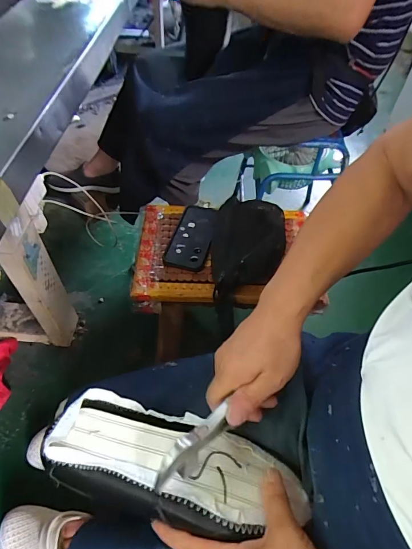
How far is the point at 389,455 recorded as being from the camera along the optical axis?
0.24 m

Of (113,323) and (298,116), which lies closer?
(298,116)

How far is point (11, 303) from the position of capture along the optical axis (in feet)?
3.41

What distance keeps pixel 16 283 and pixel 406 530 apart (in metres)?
0.79

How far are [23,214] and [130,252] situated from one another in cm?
63.1

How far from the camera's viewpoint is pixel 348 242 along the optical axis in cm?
36.8

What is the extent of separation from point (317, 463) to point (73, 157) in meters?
1.51

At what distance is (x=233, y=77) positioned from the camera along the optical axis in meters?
0.85

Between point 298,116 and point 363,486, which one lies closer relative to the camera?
point 363,486

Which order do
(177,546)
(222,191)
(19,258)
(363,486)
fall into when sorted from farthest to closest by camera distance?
1. (222,191)
2. (19,258)
3. (177,546)
4. (363,486)

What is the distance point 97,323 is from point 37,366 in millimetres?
209

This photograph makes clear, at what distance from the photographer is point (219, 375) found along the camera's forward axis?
0.34 m

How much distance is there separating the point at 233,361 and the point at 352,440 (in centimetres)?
11.7

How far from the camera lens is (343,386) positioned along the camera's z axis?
318 mm

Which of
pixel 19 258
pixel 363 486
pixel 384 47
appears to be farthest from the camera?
pixel 384 47

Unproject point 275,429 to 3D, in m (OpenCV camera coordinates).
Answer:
(0.076, 0.170, 0.387)

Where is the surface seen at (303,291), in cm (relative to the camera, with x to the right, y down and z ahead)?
(9.8, 1.7, 35.4)

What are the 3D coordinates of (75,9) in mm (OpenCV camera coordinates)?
(-312, -632, 845)

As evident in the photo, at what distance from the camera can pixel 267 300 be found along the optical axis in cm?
36.3

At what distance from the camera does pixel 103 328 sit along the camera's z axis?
3.716ft

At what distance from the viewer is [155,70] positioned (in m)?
1.08

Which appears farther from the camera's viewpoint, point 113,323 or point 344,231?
point 113,323

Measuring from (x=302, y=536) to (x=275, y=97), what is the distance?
0.88 m
